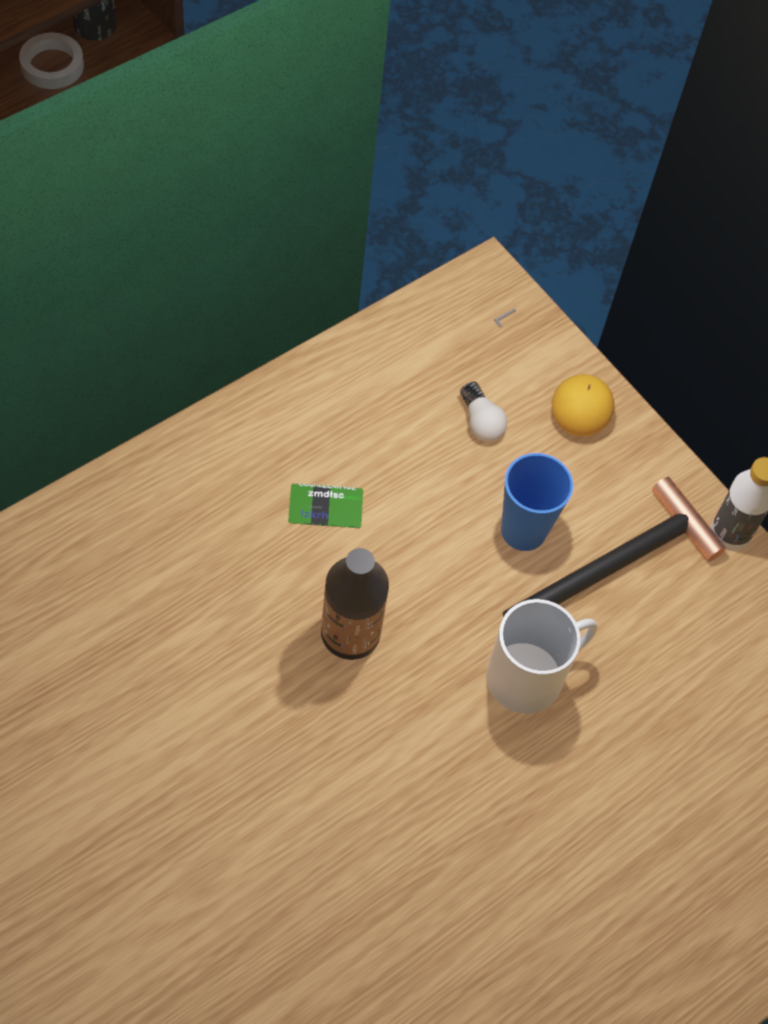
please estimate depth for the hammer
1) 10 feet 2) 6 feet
2
